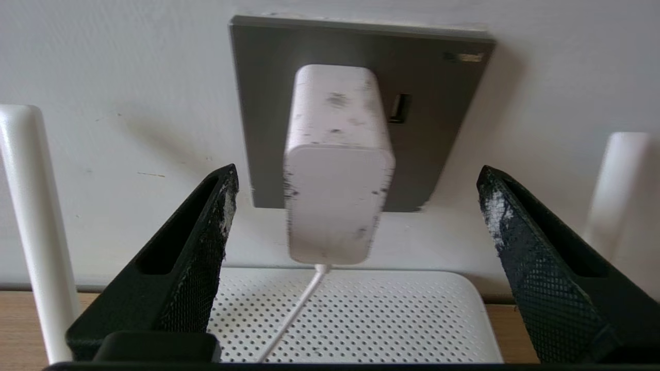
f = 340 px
Q1. From this vantage point, how far off is the dark grey wall socket in mm? Answer in JSON.
A1. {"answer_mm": 115}

Q2. Please work out how wide the white adapter is. In mm, please. Answer in JSON.
A2. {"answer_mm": 30}

Q3. Find the distance between the white adapter and the camera. In mm, please. Answer in JSON.
A3. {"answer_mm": 89}

Q4. How long is the white adapter in actual size in mm? Answer in JSON.
A4. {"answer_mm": 69}

